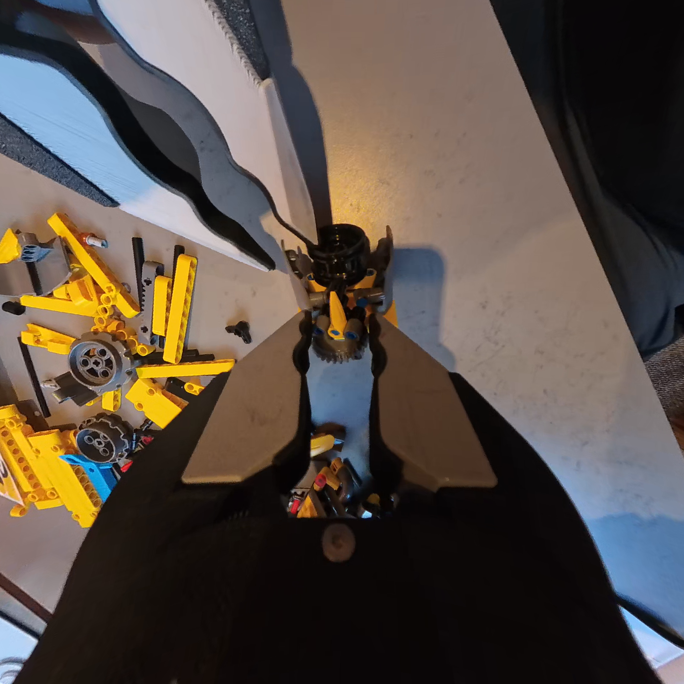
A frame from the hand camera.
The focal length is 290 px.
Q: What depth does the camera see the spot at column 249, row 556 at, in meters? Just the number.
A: 0.048
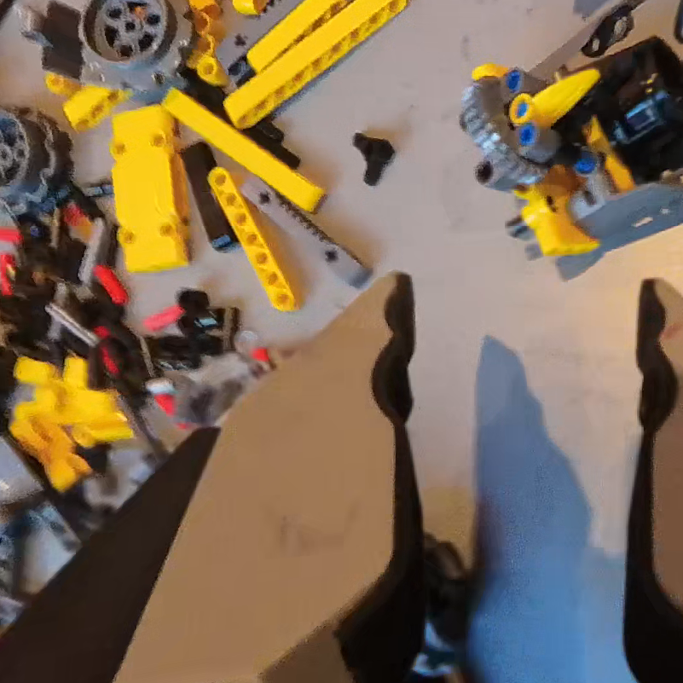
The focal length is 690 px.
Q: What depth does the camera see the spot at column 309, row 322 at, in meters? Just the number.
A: 0.249
